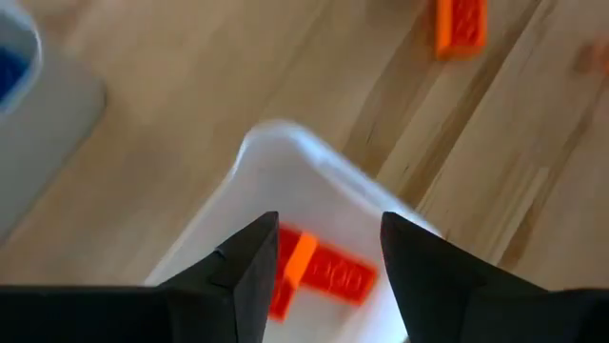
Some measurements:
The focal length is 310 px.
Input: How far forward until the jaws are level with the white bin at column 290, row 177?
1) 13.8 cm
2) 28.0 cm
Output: 1)
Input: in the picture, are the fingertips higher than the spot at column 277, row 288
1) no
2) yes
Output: 2)
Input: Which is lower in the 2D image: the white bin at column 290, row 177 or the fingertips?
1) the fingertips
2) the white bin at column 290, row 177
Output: 1)
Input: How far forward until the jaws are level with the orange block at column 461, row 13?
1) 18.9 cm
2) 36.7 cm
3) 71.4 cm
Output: 1)
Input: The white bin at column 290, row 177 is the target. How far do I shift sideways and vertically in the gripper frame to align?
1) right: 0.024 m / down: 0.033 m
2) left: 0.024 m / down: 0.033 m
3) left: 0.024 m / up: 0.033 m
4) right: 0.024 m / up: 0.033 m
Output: 2)
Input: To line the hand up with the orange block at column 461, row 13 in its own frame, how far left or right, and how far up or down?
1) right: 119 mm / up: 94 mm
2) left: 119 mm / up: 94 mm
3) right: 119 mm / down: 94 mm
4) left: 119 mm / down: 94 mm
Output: 1)
